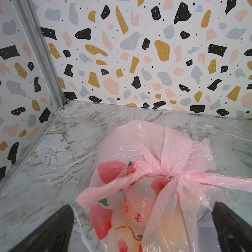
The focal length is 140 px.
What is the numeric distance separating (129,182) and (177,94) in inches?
15.14

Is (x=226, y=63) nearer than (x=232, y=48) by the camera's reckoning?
No

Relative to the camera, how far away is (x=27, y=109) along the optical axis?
18.27 inches

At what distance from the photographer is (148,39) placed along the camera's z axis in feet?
1.352

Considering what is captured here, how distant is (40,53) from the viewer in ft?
1.527

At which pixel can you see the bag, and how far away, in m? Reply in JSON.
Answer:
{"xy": [152, 142], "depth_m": 0.262}

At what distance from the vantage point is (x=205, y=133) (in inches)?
16.87

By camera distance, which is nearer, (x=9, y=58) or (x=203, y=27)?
(x=203, y=27)

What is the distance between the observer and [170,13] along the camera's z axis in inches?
14.42

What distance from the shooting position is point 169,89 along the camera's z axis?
0.495m

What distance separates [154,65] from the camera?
0.454 meters

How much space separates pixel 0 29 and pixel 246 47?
0.632 meters

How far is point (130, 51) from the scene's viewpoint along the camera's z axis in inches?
17.40

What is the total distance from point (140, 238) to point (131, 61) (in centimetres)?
43.4

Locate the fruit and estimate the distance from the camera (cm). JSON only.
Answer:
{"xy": [164, 222], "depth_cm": 19.6}

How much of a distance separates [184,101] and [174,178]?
364mm

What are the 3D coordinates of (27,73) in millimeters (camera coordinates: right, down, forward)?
(-278, -141, 453)

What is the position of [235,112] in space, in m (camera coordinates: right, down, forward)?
(0.427, -0.049, 0.496)

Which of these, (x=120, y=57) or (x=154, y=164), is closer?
(x=154, y=164)

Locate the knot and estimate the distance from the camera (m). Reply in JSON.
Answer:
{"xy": [171, 174], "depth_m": 0.226}
